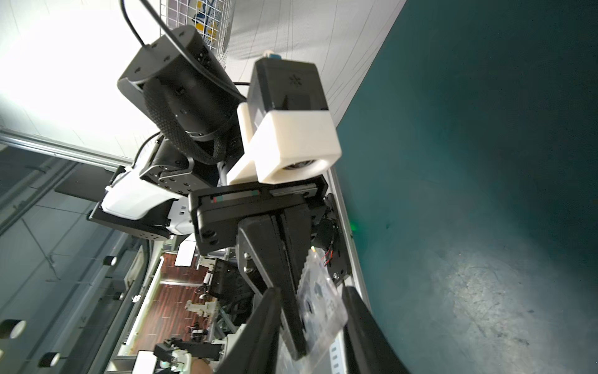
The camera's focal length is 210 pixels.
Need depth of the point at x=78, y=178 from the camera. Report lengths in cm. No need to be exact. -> ~67 centimeters
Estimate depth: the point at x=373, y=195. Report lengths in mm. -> ~378 millimeters
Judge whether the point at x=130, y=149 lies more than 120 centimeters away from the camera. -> No
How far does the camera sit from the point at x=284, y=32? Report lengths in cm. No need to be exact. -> ~47 centimeters
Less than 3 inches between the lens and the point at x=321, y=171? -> No
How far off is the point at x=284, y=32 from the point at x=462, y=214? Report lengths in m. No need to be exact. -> ~0.47 meters
